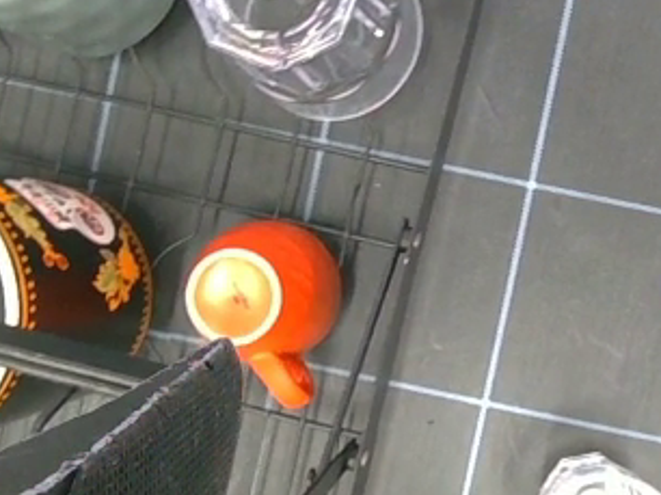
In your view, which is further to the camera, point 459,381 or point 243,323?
point 459,381

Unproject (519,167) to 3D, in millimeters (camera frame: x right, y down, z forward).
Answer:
(91, -39, 402)

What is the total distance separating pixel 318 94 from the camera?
0.35 meters

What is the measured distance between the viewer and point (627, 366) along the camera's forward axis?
1.287ft

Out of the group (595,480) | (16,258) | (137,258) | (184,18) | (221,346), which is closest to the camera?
(221,346)

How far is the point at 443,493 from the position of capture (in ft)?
1.34

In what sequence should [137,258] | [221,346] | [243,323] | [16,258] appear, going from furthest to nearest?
[137,258] → [243,323] → [16,258] → [221,346]

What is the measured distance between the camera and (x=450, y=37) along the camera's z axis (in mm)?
409

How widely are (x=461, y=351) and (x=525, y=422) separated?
1.85 inches

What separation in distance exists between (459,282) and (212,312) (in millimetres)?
126

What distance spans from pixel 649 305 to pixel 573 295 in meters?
0.04

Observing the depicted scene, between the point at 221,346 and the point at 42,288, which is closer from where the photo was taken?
the point at 221,346

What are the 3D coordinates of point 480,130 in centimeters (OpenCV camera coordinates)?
(7.3, -5.7, 40.6)

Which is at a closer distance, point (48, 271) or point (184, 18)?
point (48, 271)

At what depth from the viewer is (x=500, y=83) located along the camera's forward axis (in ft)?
1.32

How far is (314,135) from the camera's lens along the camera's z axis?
421mm

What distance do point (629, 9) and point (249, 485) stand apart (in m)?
0.30

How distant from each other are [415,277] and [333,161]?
0.228 ft

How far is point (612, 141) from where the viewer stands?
0.39m

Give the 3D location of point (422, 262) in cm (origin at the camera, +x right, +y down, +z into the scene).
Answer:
(4.5, 0.7, 41.2)

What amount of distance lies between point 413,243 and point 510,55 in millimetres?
104

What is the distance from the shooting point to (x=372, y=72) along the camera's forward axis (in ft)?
1.17

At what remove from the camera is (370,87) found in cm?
36.8
